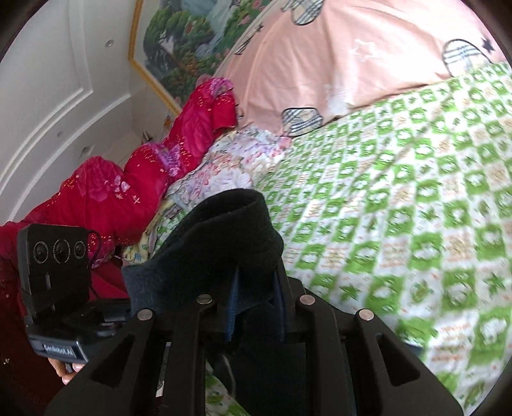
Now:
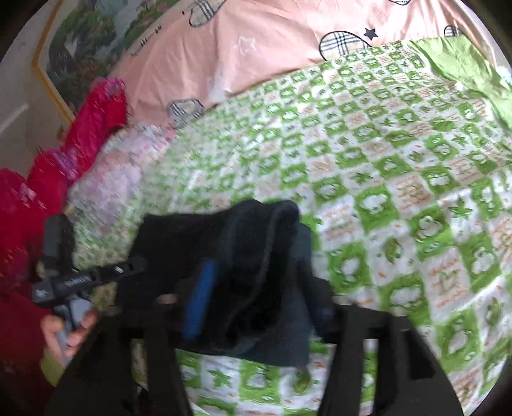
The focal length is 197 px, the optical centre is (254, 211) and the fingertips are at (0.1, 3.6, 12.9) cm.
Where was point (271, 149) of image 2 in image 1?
[403, 198]
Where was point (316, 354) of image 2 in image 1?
out of view
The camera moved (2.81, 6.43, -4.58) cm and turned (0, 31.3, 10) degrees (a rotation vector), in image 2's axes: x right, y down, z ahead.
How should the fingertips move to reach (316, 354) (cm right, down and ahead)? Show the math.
In image 1: out of view, so can't triangulate
Depth by eye ≈ 11.5 cm
Right of the camera ≈ 4.8 cm
Down from the camera ≈ 10.8 cm
Offset = (right, down, depth) - fingertips = (4.8, 10.8, 11.5) - (0.1, 3.6, 12.9) = (4.7, 7.2, -1.4) cm
Between the fingers? no
